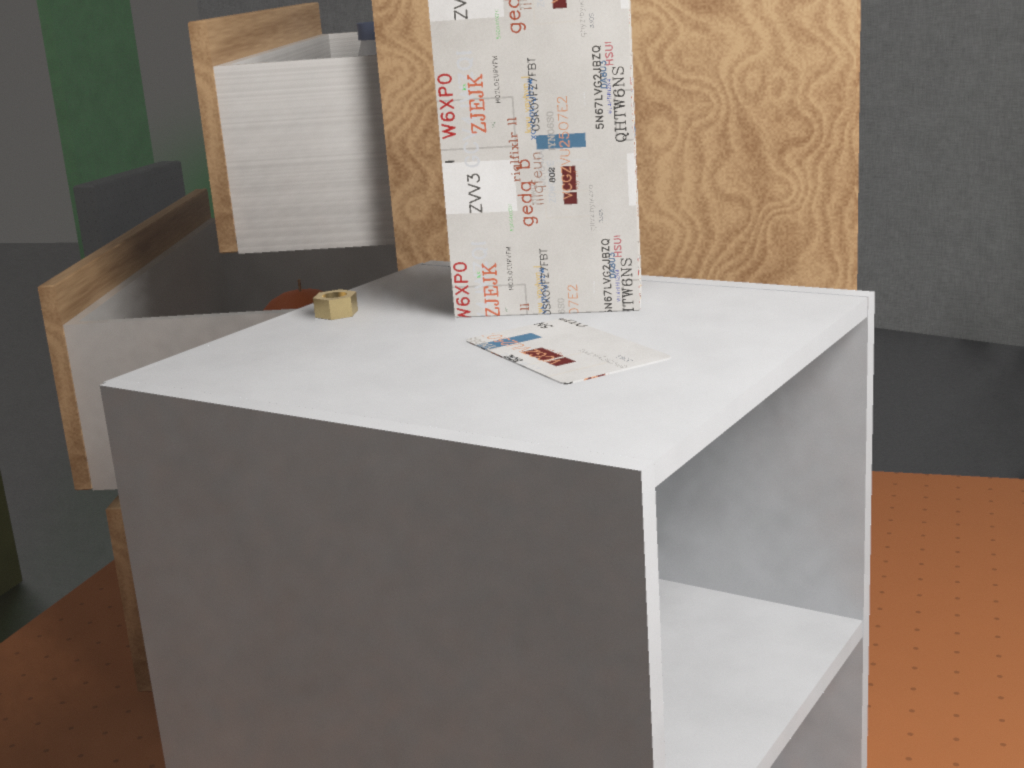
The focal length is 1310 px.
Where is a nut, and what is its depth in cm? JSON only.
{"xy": [335, 304], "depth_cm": 64.3}
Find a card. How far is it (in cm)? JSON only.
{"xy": [567, 350], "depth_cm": 56.3}
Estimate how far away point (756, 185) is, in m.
0.827
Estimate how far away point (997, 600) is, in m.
1.047
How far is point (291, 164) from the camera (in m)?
0.853
